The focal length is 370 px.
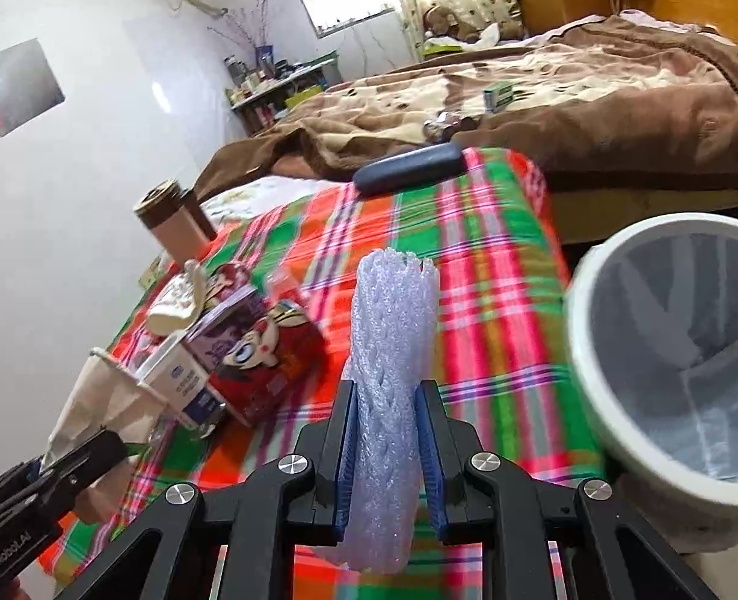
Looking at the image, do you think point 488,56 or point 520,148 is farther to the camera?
point 488,56

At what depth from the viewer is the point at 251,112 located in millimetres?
2301

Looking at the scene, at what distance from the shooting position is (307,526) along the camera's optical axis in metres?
0.064

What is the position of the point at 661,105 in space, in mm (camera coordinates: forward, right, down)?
(477, 567, -383)

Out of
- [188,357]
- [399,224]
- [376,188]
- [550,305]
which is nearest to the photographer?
[550,305]

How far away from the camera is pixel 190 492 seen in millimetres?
65

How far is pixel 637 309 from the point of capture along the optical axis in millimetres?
255

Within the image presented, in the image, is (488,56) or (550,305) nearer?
(550,305)

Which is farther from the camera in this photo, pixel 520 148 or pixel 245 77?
pixel 245 77

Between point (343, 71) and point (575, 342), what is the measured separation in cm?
278.6

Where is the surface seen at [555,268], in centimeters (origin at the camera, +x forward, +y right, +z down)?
(26.6, 14.6, -2.5)

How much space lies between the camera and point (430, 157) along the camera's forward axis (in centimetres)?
42.8

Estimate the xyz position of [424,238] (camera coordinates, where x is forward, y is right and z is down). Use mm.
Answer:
(339, 51, -58)

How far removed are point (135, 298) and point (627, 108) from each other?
1718 mm

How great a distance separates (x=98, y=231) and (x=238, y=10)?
2.051 m

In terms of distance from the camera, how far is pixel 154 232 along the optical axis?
0.508m

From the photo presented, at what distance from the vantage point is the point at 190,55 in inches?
71.46

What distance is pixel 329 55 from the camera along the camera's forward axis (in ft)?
7.373

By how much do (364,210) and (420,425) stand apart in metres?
0.362

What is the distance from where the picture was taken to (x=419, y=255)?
1.050 ft

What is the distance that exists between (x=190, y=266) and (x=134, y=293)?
1.282 m

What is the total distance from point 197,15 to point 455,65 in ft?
6.564

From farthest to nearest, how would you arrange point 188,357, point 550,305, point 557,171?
point 557,171 > point 188,357 > point 550,305
